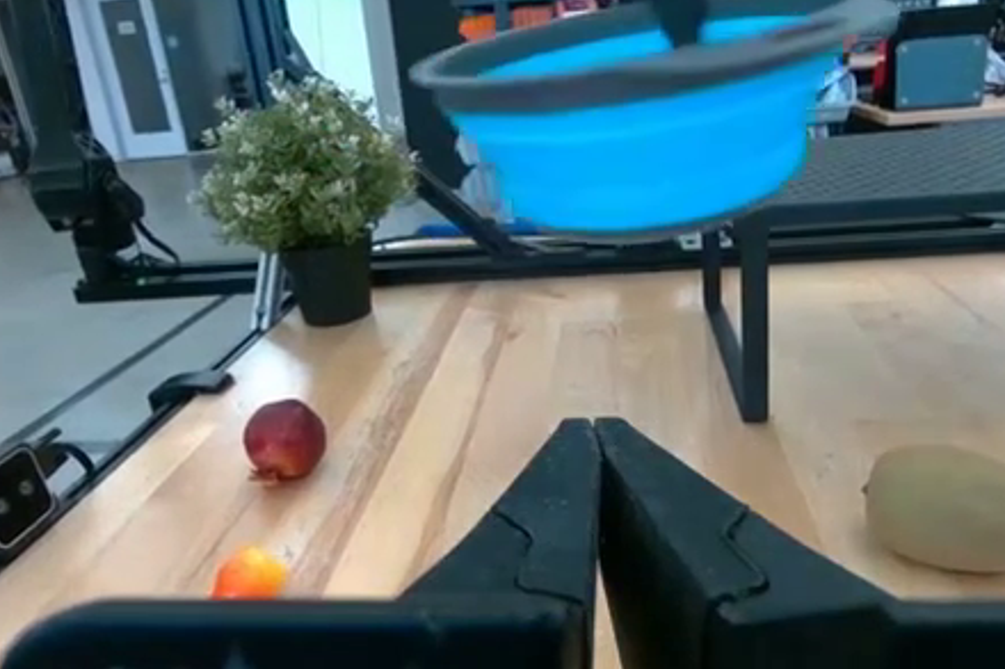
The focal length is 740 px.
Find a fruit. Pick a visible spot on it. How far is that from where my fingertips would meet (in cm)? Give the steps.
Where the fingertips would meet: at (588, 446), depth ~ 10.9 cm
Fruit: at (958, 510), depth ~ 30.9 cm
Forward = object depth - fingertip depth = 30.9 - 10.9 = 20.0 cm
Right of the fingertips ~ 17.6 cm
Down from the fingertips ~ 6.2 cm
Total distance = sqrt(forward**2 + right**2 + down**2) = sqrt(20.0**2 + 17.6**2 + 6.2**2) = 27.4 cm
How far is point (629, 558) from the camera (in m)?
0.08
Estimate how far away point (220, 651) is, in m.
0.04
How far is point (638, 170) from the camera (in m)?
0.29
